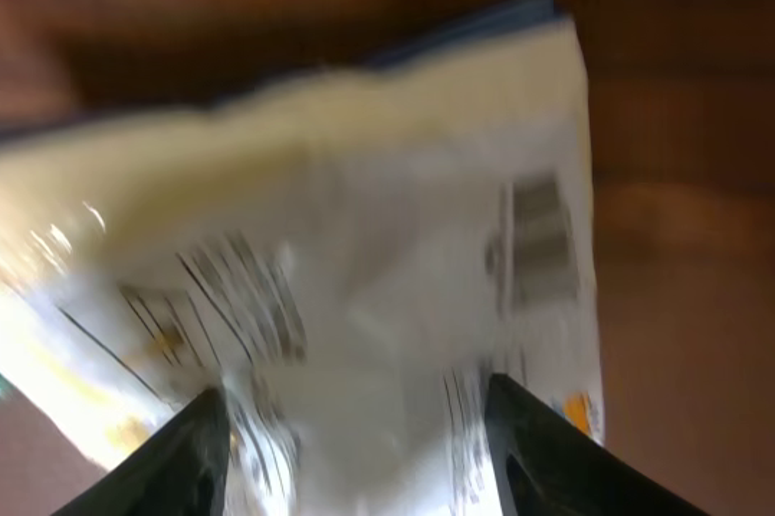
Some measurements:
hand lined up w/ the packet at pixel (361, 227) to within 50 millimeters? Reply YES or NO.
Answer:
YES.
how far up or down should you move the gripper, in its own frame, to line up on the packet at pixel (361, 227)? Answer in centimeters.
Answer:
Move the gripper 3.7 centimeters up.
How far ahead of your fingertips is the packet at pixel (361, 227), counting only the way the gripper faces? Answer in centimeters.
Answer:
The packet at pixel (361, 227): 1.6 centimeters.
